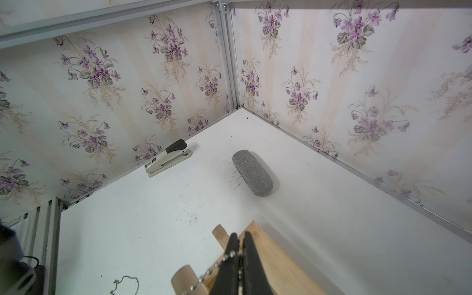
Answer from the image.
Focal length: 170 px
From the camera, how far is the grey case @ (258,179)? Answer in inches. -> 17.4 in
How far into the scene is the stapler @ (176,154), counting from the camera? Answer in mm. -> 560 mm
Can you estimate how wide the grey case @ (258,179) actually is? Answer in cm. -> 6.0 cm
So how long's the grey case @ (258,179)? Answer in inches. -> 6.1 in
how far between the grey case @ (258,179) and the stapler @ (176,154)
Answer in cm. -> 29.4 cm
